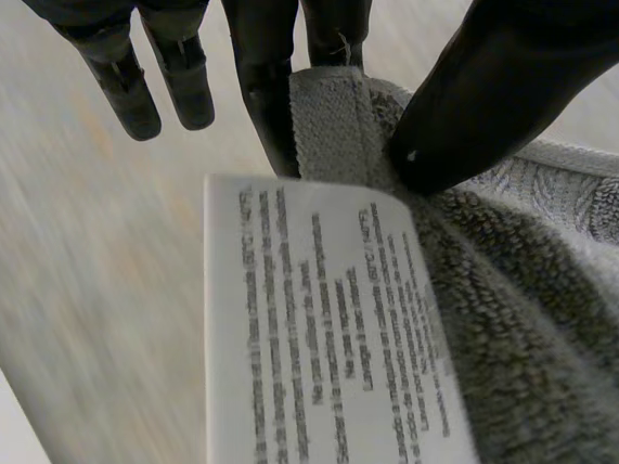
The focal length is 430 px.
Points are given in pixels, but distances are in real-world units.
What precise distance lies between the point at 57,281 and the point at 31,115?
21.8cm

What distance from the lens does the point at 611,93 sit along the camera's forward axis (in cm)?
69.3

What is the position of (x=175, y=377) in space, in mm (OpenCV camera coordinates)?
(-165, 179, 520)

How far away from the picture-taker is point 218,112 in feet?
1.947

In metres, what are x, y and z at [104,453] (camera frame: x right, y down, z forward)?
(-0.240, 0.260, 0.493)

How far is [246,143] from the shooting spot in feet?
1.935

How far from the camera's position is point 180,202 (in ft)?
1.844

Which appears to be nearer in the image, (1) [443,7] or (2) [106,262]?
(2) [106,262]

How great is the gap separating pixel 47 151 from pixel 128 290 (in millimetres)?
207

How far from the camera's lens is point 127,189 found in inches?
21.89

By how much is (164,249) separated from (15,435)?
0.820ft

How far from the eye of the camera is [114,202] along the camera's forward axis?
551 millimetres

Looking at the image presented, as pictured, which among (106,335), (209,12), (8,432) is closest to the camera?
(8,432)

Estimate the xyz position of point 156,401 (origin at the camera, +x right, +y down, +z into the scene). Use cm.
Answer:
(-18.5, 20.6, 51.2)

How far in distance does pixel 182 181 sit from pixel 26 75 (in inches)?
9.56

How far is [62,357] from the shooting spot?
508mm

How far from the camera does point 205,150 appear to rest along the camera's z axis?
1.903 ft

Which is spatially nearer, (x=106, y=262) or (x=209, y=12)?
(x=106, y=262)

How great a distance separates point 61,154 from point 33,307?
0.637 ft

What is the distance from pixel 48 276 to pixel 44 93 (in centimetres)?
24.0

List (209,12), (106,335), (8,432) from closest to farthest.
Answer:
(8,432), (106,335), (209,12)

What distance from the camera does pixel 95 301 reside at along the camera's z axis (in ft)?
1.722
